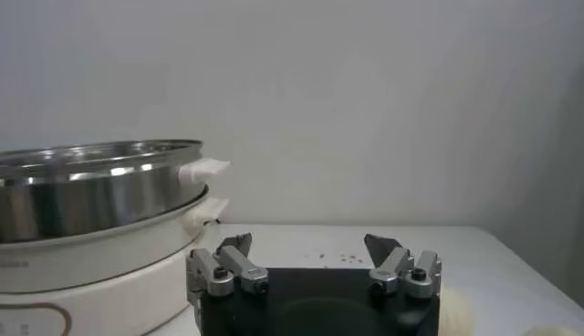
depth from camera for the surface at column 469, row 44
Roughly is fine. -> About 60 cm
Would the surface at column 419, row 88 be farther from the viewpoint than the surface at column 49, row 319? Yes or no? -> Yes
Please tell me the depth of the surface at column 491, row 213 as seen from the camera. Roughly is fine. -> About 66 cm
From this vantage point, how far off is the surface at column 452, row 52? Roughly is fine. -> About 61 cm
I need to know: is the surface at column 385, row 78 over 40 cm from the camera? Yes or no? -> Yes
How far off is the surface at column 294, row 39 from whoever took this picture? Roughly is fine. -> About 65 cm
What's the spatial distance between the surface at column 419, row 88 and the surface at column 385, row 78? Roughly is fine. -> About 7 cm
